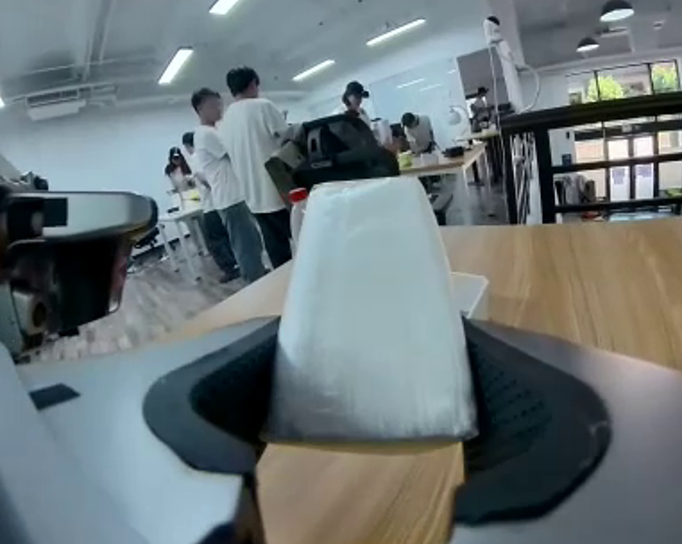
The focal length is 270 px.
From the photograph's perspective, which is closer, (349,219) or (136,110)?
(349,219)

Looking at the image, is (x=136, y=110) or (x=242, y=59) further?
(x=242, y=59)

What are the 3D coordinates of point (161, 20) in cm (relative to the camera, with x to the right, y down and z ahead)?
(-288.2, -343.5, 254.7)

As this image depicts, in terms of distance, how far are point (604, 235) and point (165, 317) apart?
2.96 m

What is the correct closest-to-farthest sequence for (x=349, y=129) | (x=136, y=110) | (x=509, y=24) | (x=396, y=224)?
(x=396, y=224)
(x=349, y=129)
(x=509, y=24)
(x=136, y=110)

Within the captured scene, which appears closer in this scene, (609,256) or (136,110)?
(609,256)

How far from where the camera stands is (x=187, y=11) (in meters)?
2.53

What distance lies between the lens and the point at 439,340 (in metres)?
0.08

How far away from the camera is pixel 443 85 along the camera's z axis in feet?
13.10

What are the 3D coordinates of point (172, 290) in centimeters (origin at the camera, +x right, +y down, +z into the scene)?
(-190.9, 29.4, 297.9)

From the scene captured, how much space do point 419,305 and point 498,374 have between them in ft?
0.10

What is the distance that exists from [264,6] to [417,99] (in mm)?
3315

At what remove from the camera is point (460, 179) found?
1.62 meters

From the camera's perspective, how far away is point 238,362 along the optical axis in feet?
0.24

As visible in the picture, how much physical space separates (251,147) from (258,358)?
4.790 feet

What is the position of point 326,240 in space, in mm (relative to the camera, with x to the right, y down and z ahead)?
(-5, -11, 98)

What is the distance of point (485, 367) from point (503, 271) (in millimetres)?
470

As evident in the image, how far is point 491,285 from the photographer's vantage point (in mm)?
443

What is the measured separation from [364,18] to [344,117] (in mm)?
5188

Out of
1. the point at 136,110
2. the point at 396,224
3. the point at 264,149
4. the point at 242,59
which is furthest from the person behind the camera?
the point at 242,59

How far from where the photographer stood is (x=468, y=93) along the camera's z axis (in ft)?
12.55

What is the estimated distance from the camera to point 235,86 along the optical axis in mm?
1302

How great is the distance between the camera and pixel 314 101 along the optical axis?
5.50 metres
